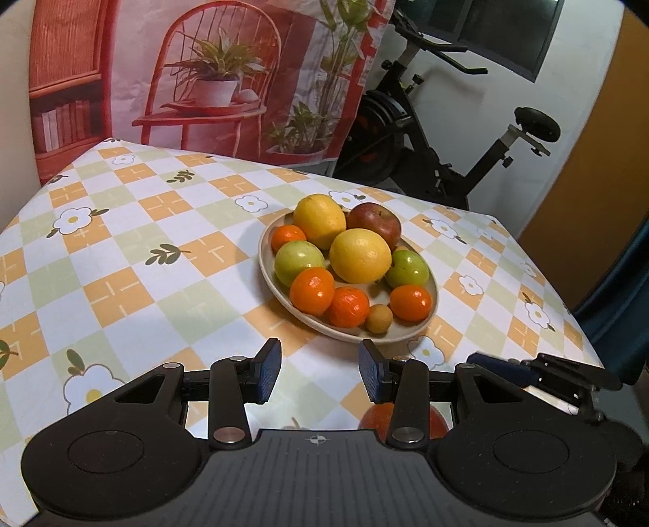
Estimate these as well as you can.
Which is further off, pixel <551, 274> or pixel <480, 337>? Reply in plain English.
Of pixel <551, 274> and pixel <480, 337>, the more distant from the viewpoint is pixel <551, 274>.

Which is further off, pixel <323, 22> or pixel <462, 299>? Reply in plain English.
Of pixel <323, 22> and pixel <462, 299>, the more distant from the viewpoint is pixel <323, 22>.

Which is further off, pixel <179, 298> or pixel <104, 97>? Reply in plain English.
Of pixel <179, 298> and pixel <104, 97>, the more distant from the viewpoint is pixel <104, 97>.

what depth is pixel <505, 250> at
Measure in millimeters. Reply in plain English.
The camera is separated from pixel <505, 250> by 515 mm.

